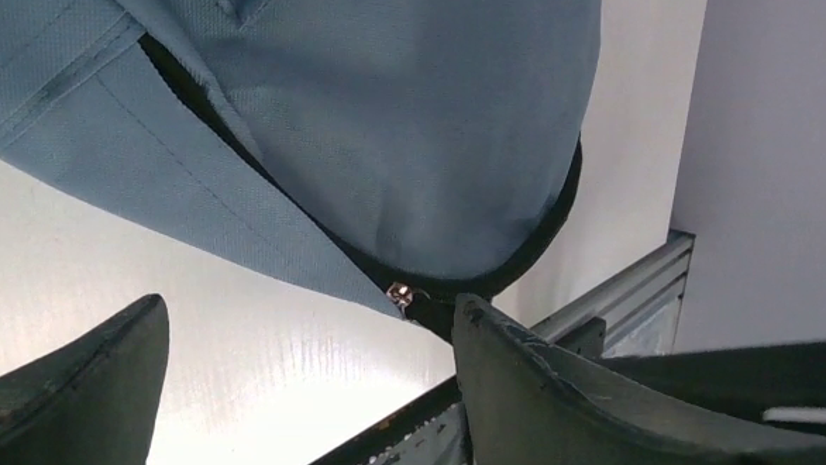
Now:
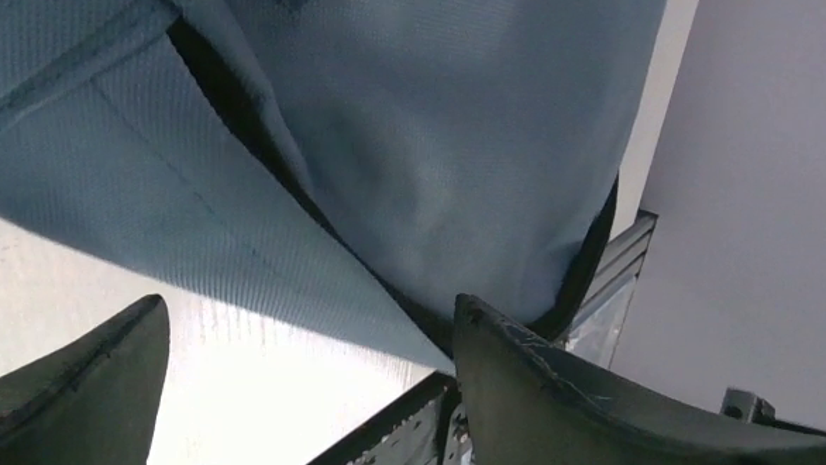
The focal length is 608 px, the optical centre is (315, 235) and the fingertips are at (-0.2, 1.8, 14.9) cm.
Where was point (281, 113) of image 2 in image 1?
[224, 94]
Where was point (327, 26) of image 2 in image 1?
[267, 39]
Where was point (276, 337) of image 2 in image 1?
[293, 349]
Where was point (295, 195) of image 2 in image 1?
[242, 155]
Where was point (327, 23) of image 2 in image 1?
[267, 37]
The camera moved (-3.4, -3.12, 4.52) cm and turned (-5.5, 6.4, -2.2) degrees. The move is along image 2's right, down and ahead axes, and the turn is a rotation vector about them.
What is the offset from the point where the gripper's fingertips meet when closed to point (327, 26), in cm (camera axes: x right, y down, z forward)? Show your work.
Match in image 1: (267, 39)
Lens distortion: small
Corrected for the turn = (267, 39) rotated by (5.5, -6.4, 2.2) degrees = (204, -34)
Parallax in x = 204 - 327 = -123 px
Pixels from centre = 204 - 315 = -111 px
Depth = (focal length × move right - pixels from centre × move ahead) / parallax = (608 × (-3.4) - (-111) × 4.52) / (-123) = (-2067.2 - (-501.72)) / (-123) = -1565.48 / (-123) = 12.7 cm
Right of the camera = (x - centre x) × depth / focal length = (327 - 315) × 12.7 / 608 = 0.3 cm
Down from the camera = (y - centre y) × depth / focal length = (26 - 235) × 12.7 / 608 = -4.4 cm
Offset = (right, down, depth) - fingertips = (0.3, -4.4, 12.7) - (-0.2, 1.8, 14.9) = (0.5, -6.2, -2.2) cm
Would closing now pinch that exact spot? no
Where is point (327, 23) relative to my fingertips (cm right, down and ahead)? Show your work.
Match in image 1: (267, 37)
Lens distortion: small
Corrected for the turn = (267, 37) rotated by (5.5, -6.4, 2.2) degrees = (204, -37)
Parallax in x = 204 - 327 = -123 px
Pixels from centre = 204 - 315 = -111 px
Depth = (focal length × move right - pixels from centre × move ahead) / parallax = (608 × (-3.4) - (-111) × 4.52) / (-123) = (-2067.2 - (-501.72)) / (-123) = -1565.48 / (-123) = 12.7 cm
Right of the camera = (x - centre x) × depth / focal length = (327 - 315) × 12.7 / 608 = 0.3 cm
Down from the camera = (y - centre y) × depth / focal length = (23 - 235) × 12.7 / 608 = -4.4 cm
Offset = (right, down, depth) - fingertips = (0.3, -4.4, 12.7) - (-0.2, 1.8, 14.9) = (0.5, -6.2, -2.2) cm
Would closing now pinch that exact spot? no
